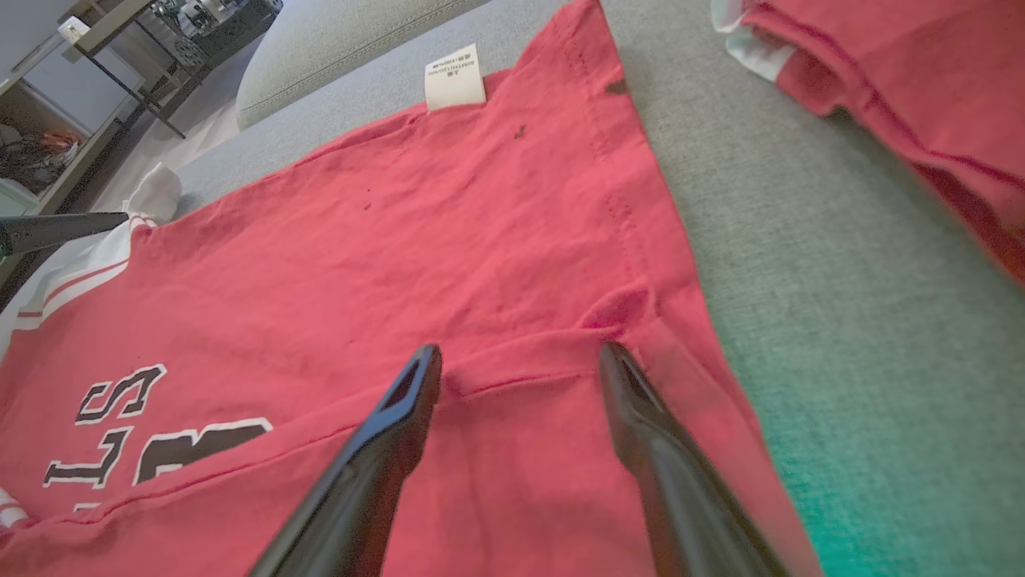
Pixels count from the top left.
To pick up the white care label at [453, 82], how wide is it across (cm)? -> 2.5 centimeters.
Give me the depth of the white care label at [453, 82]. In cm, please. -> 17.3 centimeters.
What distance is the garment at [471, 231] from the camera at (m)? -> 0.139 meters.
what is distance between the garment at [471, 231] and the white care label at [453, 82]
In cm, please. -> 8.2 centimeters.
